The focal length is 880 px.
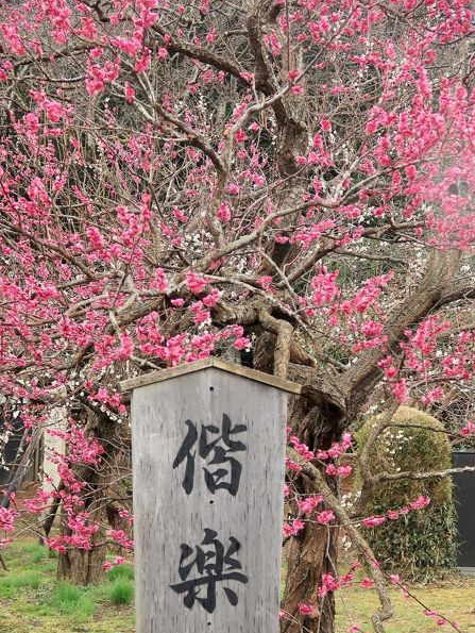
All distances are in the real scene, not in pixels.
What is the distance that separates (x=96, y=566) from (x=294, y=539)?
3.74m

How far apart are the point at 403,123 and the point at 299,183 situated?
5.93 feet

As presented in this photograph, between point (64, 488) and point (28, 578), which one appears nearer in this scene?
point (64, 488)

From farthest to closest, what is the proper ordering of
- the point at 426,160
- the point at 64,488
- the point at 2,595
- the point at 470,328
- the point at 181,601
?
the point at 2,595
the point at 64,488
the point at 470,328
the point at 426,160
the point at 181,601

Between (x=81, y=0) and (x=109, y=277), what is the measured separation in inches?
59.8

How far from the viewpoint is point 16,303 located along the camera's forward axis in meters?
4.86

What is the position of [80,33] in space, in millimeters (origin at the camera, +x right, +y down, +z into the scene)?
(-780, -1402, 4362)

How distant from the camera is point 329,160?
5.25 metres

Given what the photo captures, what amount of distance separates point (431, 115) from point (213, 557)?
2432 mm

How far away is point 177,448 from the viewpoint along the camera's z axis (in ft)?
10.3

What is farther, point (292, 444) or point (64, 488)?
point (64, 488)

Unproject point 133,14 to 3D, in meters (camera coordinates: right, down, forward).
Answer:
(-0.56, -1.62, 4.71)

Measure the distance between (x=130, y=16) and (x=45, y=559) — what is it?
7.22 meters

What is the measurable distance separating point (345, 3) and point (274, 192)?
1.20 metres

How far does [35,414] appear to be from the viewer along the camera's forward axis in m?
6.44

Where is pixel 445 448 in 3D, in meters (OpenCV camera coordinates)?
(2.18, 1.38, 9.22)

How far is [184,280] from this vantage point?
3.76m

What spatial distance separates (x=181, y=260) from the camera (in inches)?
204

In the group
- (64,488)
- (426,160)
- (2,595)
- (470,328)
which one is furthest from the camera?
(2,595)

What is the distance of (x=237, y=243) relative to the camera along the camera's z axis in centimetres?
392

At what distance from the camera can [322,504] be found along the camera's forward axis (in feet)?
17.9

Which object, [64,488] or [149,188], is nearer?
[149,188]

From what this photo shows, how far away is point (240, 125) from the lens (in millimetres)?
4018
